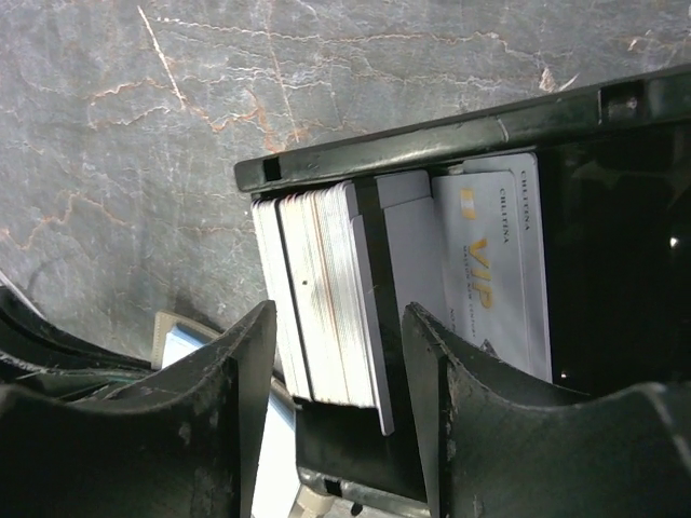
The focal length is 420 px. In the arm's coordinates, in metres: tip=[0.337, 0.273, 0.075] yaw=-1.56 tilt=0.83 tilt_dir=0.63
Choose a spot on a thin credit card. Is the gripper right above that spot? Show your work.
Thin credit card: pixel (476, 204)
Going straight down, the gripper lands at: (343, 307)
Error right in the image ≈ 0.038 m
Error up in the image ≈ 0.037 m
Image right, in the arm's axes = (cos(yaw), sin(yaw)) = (cos(-1.56), sin(-1.56)) = (0.011, -1.000)
Image up, in the arm's axes = (-sin(yaw), cos(yaw)) = (1.000, 0.011)
Move = error right · image right + error up · image up = 0.038 · (0.011, -1.000) + 0.037 · (1.000, 0.011) = (0.037, -0.038) m
Target = tip + move = (0.337, 0.273) + (0.037, -0.038) = (0.374, 0.235) m
Length of the move = √(0.037² + (-0.038)²) = 0.053 m
Lined up (within 0.02 m)? 0.053 ≥ 0.02, so no
